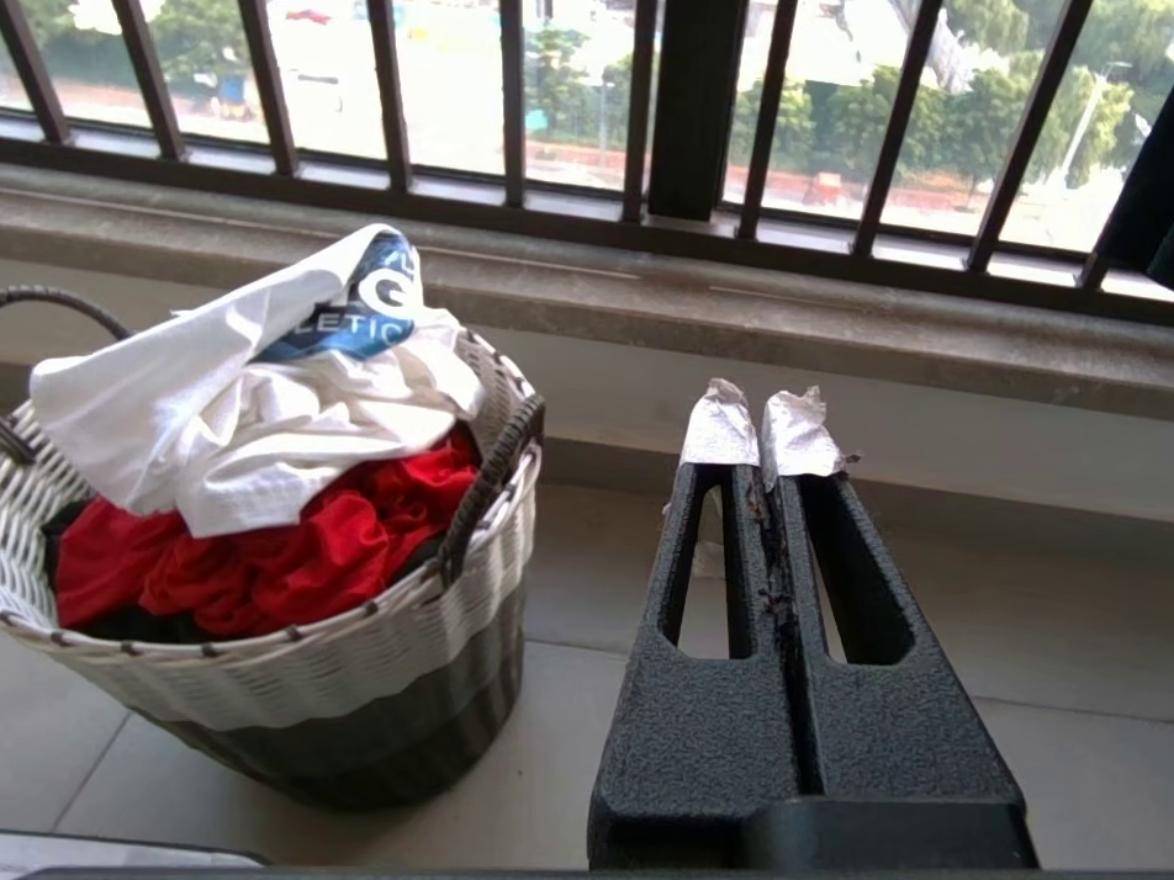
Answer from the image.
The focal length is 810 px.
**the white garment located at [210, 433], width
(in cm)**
13.6cm

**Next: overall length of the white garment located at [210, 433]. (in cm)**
26.1cm

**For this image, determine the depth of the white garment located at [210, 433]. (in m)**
0.463m

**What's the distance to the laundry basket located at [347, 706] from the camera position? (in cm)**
53.1cm

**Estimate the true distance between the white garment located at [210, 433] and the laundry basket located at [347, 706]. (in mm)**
200mm

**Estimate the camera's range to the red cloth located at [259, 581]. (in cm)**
46.8cm

